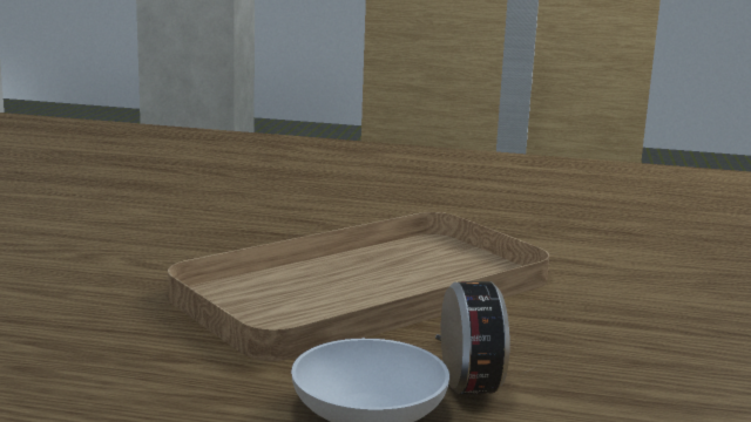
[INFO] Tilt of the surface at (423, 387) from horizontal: 40°
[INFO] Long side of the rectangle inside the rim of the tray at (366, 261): 13.6 inches
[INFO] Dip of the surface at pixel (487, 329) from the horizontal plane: 59°
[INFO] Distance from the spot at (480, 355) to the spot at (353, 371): 4.1 inches
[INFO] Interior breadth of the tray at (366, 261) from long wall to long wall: 7.2 inches
